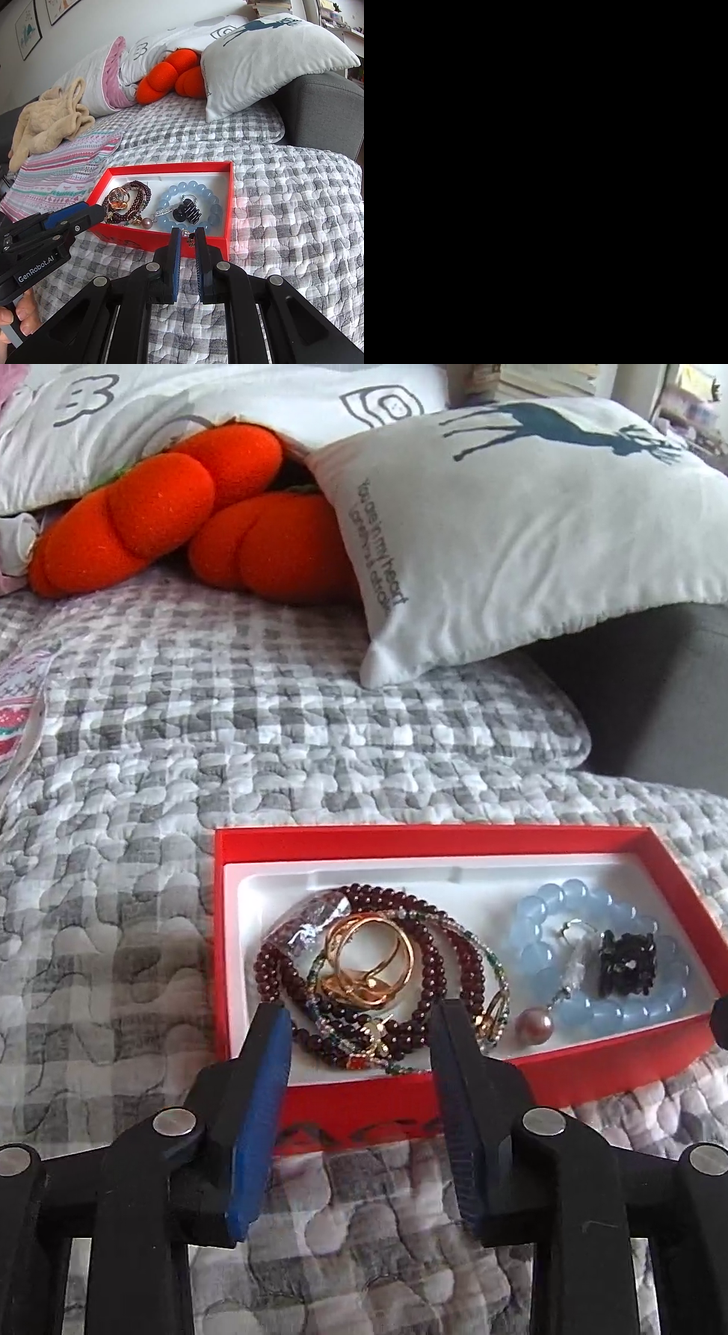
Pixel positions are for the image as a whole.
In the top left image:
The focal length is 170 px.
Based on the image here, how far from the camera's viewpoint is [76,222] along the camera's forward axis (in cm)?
13.0

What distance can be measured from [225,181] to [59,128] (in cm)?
82.6

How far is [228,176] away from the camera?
0.189m

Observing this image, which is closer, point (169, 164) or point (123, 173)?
point (169, 164)

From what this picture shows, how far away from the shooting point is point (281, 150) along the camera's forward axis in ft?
0.875

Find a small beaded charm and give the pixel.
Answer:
(189, 238)

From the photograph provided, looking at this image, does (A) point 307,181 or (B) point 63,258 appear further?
(A) point 307,181

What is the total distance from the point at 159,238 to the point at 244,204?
0.387ft

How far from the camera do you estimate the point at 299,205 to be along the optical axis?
0.182 metres

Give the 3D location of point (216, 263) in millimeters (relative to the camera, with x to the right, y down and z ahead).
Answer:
(16, 39, 74)

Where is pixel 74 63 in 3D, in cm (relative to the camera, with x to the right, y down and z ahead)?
(-78.5, -86.2, 83.7)

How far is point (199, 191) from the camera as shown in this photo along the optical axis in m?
0.187

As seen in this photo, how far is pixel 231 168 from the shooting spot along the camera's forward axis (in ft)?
0.576

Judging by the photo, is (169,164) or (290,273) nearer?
(290,273)

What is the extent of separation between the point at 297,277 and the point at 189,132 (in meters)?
0.367

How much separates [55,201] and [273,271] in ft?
1.820

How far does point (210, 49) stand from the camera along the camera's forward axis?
386mm

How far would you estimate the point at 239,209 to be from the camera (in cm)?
20.7
